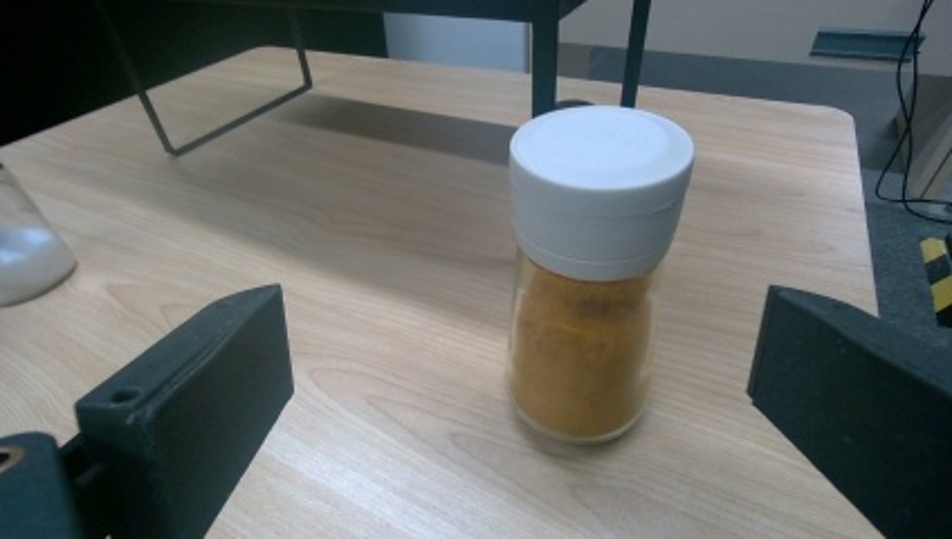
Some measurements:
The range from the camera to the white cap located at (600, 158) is 6.9 in.
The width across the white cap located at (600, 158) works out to 2.4 in.
